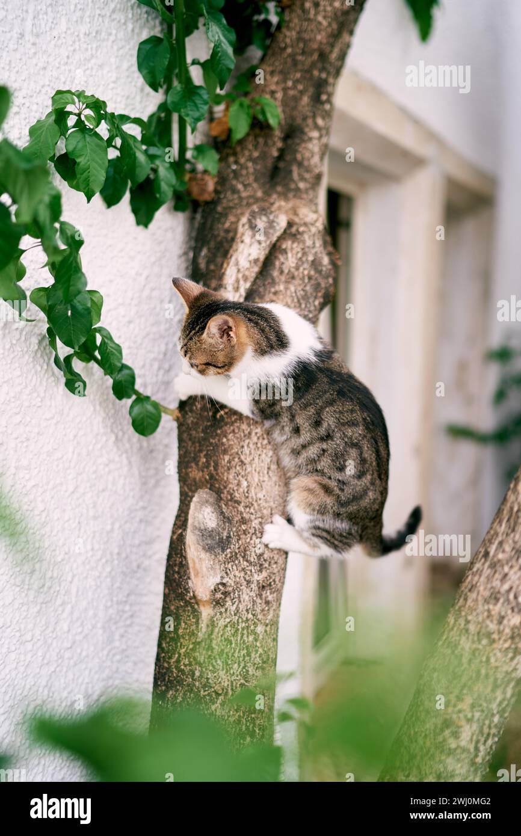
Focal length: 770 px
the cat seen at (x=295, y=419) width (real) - 0.08 metres.
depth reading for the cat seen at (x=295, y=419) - 0.63 metres.
